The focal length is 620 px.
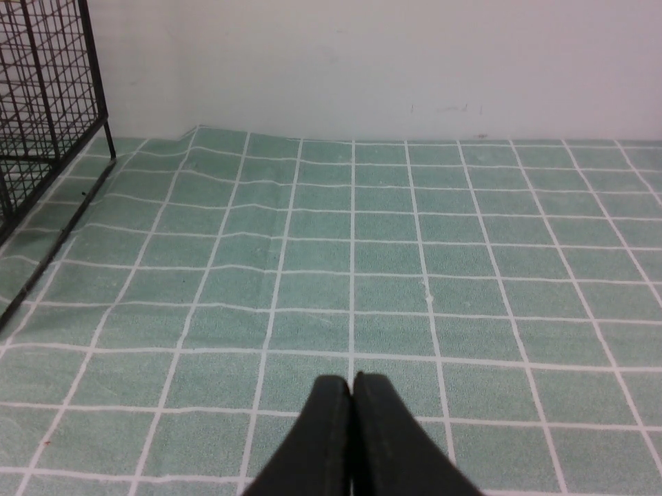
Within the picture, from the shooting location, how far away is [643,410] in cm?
33.1

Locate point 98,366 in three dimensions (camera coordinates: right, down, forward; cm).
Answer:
(-12.8, 6.5, 34.2)

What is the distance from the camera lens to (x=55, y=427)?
0.308m

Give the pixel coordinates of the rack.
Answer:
(14,104)

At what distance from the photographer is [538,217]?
0.485 m

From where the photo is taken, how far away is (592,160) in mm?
561

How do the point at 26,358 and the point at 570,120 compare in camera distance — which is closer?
the point at 26,358

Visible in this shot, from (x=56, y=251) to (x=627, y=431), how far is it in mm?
408

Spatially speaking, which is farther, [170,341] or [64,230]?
[64,230]

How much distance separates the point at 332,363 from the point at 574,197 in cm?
27.5

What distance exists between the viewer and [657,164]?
559mm

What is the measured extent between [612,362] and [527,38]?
30.2cm

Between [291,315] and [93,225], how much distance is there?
6.98 inches

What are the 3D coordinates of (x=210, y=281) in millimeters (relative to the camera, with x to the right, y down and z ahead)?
(-79, 22, 406)

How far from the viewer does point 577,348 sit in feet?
1.209

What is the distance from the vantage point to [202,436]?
30.7 cm

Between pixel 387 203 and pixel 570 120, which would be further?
pixel 570 120

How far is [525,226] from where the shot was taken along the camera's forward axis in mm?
474
